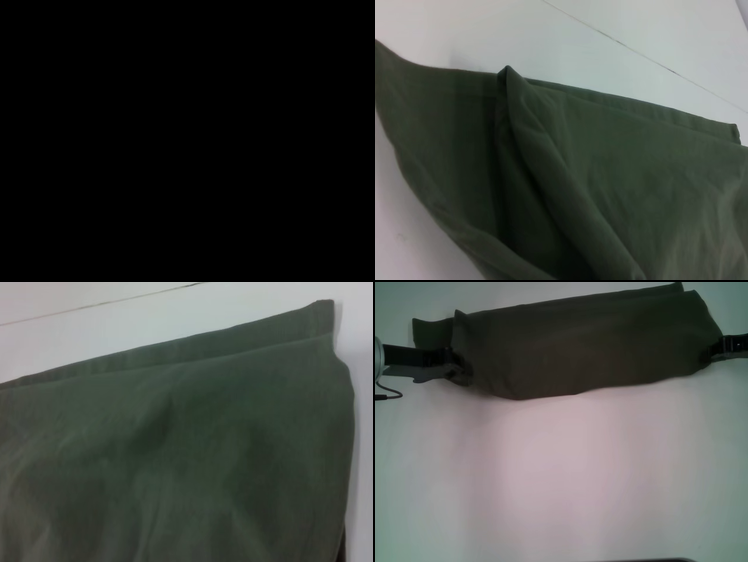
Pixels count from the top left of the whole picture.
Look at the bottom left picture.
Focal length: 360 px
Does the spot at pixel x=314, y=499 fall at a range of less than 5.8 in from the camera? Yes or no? No.
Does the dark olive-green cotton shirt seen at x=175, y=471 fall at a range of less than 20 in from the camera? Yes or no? Yes.
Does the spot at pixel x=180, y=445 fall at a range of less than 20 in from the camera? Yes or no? Yes.
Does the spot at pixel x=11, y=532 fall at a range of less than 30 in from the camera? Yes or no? Yes.
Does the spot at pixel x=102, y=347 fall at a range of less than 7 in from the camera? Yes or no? No.
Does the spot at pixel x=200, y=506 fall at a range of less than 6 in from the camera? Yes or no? No.
